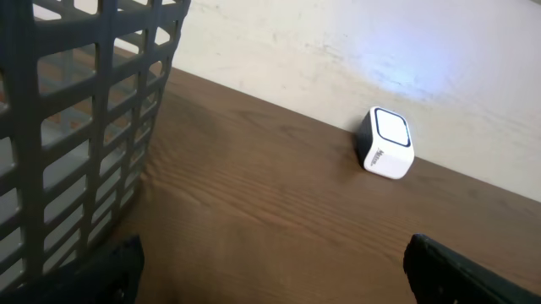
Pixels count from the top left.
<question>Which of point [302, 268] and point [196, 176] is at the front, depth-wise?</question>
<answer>point [302, 268]</answer>
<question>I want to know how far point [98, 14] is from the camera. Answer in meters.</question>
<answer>0.098m</answer>
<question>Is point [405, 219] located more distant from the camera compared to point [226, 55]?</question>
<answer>no</answer>
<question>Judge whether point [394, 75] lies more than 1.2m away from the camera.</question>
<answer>no</answer>
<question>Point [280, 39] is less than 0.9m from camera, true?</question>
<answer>yes</answer>
